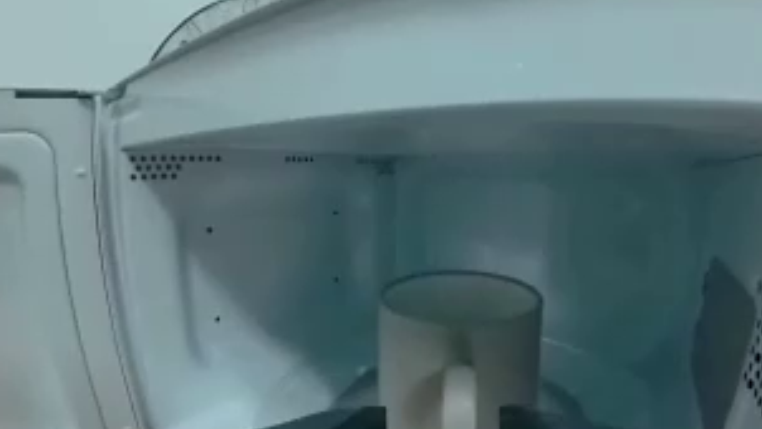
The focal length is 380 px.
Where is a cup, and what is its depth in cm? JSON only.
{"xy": [463, 334], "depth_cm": 14.7}
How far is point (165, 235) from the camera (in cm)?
19.5
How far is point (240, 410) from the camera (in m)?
0.230
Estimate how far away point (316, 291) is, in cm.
32.9
